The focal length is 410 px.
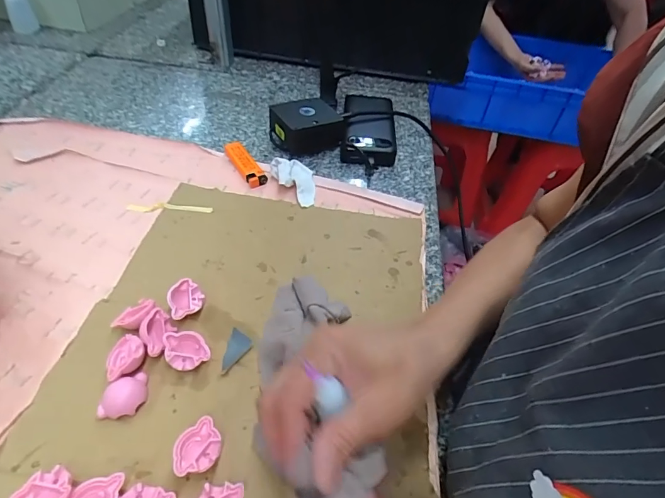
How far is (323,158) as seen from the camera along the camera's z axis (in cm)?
55.3

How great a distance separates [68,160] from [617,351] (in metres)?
0.571

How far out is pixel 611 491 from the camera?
0.539 feet

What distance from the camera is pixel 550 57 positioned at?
129.6 cm

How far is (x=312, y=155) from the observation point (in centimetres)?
54.9

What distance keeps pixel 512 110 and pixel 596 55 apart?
1.586 ft

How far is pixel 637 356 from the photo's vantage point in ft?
0.569

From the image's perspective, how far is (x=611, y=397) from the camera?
0.594 feet

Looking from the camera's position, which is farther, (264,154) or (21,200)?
(264,154)

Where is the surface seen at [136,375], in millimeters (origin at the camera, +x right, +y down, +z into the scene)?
(-145, 93, 302)

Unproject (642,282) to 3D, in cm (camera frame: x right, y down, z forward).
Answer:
(13.8, 1.5, 18.2)

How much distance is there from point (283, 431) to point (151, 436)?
0.119 metres

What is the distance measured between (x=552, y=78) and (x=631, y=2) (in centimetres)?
46.8

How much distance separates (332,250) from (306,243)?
0.027 meters

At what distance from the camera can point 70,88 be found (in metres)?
0.667

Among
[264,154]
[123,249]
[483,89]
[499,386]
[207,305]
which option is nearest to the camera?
[499,386]

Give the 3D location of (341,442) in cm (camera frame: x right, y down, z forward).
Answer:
(0.5, 10.5, 22.1)

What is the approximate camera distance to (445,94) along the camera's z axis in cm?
116.3

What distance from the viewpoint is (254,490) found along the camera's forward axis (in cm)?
26.1

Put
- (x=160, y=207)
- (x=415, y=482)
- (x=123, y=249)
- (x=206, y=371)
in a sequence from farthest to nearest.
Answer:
(x=160, y=207), (x=123, y=249), (x=206, y=371), (x=415, y=482)

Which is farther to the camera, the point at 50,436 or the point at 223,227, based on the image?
the point at 223,227

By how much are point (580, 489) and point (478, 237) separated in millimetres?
1277

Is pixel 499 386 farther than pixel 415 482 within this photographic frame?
No
